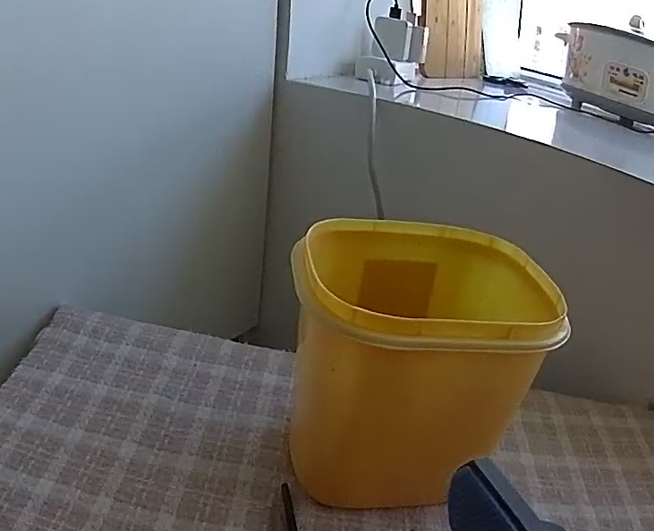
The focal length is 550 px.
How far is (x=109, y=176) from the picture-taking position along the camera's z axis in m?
0.439

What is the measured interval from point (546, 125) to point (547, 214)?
0.516 ft

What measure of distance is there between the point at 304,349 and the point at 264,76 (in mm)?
382

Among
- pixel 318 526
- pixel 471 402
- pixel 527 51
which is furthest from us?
pixel 527 51

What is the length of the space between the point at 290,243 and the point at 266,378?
0.265 meters

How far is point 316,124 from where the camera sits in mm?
573

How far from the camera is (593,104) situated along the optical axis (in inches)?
32.63

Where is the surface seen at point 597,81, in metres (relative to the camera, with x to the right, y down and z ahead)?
(0.459, -0.302, 0.802)

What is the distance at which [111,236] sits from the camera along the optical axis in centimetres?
46.3

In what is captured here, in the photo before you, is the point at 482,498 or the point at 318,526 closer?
the point at 482,498

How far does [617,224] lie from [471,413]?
26.4 cm

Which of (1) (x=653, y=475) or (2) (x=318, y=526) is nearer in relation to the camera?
(2) (x=318, y=526)

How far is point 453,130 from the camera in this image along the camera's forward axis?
1.620 feet

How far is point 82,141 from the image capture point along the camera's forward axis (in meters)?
0.403

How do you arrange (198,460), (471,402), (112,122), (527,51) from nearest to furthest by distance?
(471,402) → (198,460) → (112,122) → (527,51)

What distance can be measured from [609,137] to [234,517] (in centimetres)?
60.5

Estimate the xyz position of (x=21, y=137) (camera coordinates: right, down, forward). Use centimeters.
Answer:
(-22.0, -9.9, 35.3)

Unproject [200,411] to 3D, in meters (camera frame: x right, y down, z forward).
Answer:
(-0.084, 0.100, 0.360)

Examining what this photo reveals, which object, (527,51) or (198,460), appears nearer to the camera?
(198,460)

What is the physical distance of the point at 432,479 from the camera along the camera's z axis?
0.300 meters

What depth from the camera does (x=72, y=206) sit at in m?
0.416

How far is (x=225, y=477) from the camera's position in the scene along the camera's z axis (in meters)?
0.311

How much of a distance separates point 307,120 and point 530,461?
0.400 m
